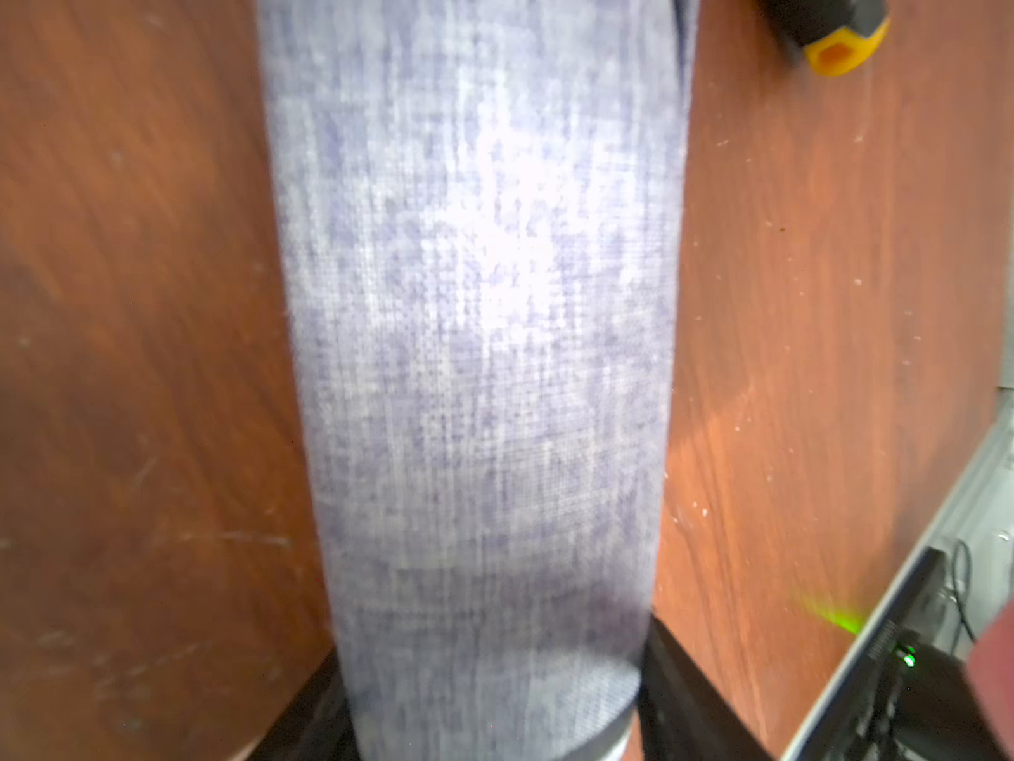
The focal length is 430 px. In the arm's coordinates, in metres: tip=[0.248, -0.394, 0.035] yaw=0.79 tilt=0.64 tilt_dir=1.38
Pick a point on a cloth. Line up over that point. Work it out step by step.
Cloth: at (475, 130)
Spot straight below the gripper: (510, 624)
Gap right in the picture ~ -0.022 m
Gap up in the picture ~ 0.084 m
Picture right, in the arm's axes = (cos(yaw), sin(yaw)) = (cos(0.79), sin(0.79)) = (0.704, 0.710)
Picture up, in the arm's axes = (-sin(yaw), cos(yaw)) = (-0.710, 0.704)
Move = gap right * picture right + gap up * picture up = -0.022 * (0.704, 0.710) + 0.084 * (-0.710, 0.704) = (-0.075, 0.044) m
Goal = tip + move = (0.248, -0.394) + (-0.075, 0.044) = (0.173, -0.350) m
Distance to move = sqrt((-0.075)**2 + 0.044**2) = 0.087 m
Already lined up (within 0.02 m)? 0.087 >= 0.02, so no
